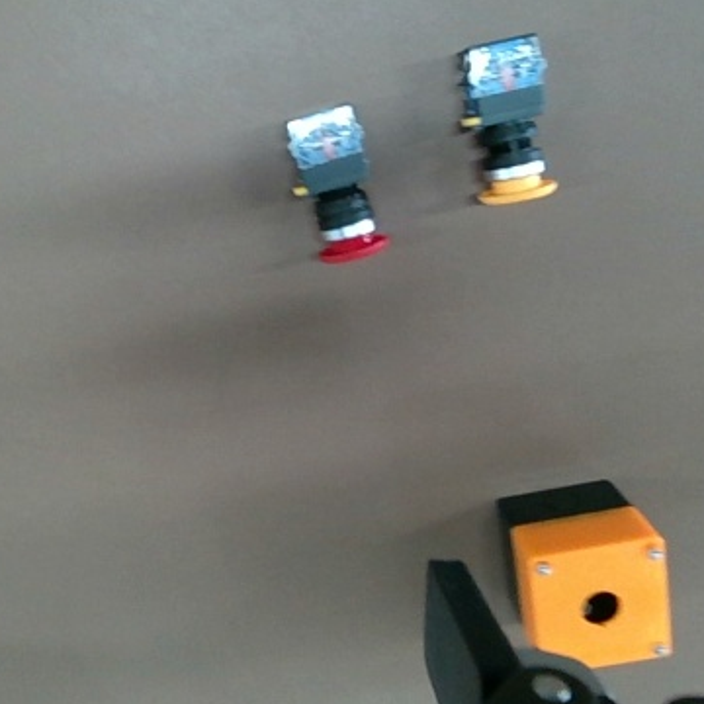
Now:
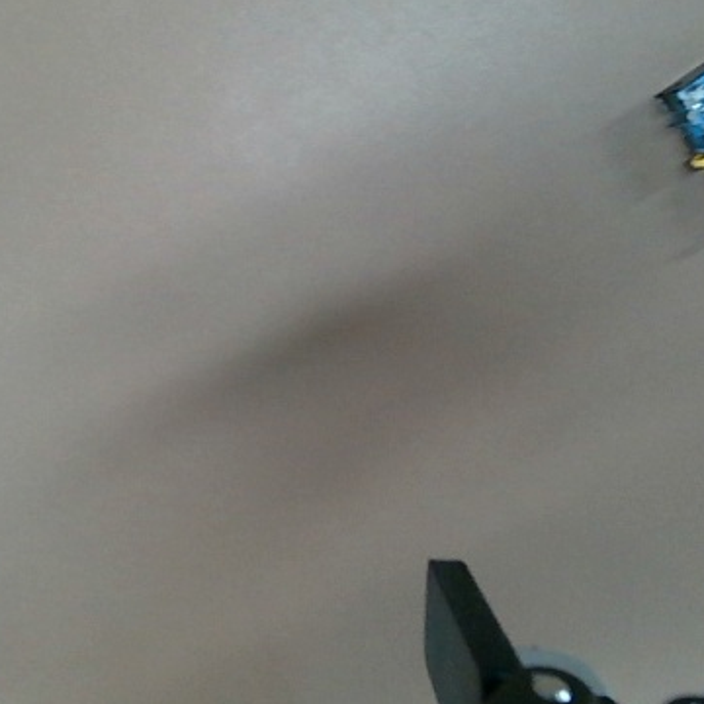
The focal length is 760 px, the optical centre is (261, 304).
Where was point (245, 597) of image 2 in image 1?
out of view
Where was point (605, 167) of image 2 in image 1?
[230, 169]
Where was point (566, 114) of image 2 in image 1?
[209, 111]
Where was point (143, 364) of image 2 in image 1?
out of view
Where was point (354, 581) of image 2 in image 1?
out of view
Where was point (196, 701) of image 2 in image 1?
out of view
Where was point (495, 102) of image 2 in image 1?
[152, 80]
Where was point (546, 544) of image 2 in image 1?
[106, 479]
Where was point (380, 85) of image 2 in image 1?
[55, 27]
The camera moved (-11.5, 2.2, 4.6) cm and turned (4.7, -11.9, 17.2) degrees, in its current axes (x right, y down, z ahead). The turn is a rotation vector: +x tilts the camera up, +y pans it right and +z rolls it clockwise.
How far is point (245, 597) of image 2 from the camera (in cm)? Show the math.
Same point in image 1: out of view, so can't triangulate
Depth ≈ 44.7 cm
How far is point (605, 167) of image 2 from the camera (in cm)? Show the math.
Same point in image 1: (230, 169)
Lens distortion: small
Corrected for the turn = (230, 169) rotated by (-4.7, 11.9, -17.2) degrees = (357, 223)
Parallax in x = 357 - 605 = -248 px
Pixels from centre = 357 - 261 = 96 px
Depth = (focal length · move right - pixels from centre · move ahead) / parallax = (760 · (-11.5) - 96 · 4.6) / (-248) = (-8740 - 441.6) / (-248) = -9181.6 / (-248) = 37.0 cm
